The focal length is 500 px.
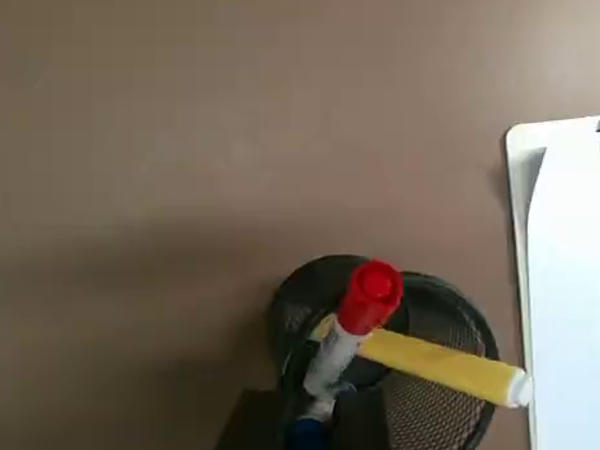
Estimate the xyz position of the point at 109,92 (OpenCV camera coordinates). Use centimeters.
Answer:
(-9.2, -6.4, 25.7)

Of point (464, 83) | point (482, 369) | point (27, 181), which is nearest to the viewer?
point (482, 369)

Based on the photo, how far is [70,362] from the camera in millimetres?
259

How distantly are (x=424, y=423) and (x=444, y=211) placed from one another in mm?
122

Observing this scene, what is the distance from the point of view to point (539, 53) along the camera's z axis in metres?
0.290

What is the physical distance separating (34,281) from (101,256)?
33 mm

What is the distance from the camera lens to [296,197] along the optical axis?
0.895 feet

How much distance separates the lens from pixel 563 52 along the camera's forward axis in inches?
11.50

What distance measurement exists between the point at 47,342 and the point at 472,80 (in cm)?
26.7

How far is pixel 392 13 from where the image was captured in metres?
0.276

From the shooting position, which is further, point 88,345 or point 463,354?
point 88,345

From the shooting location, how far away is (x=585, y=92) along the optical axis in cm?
29.5

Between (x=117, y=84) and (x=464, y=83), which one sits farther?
(x=464, y=83)

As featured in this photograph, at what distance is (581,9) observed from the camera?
0.292 meters

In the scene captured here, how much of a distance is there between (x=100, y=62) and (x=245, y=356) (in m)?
0.164

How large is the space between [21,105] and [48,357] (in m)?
0.123

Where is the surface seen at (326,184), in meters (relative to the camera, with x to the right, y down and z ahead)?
(0.015, -0.022, 0.275)

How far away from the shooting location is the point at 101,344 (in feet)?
0.857

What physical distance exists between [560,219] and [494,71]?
9.7cm

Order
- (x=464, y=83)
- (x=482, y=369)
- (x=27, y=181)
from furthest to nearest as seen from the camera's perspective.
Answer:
(x=464, y=83), (x=27, y=181), (x=482, y=369)

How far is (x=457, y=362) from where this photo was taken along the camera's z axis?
18.8 cm

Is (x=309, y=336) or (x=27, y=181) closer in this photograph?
(x=309, y=336)

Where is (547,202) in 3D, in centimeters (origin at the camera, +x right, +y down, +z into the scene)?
(15.0, -1.4, 29.1)
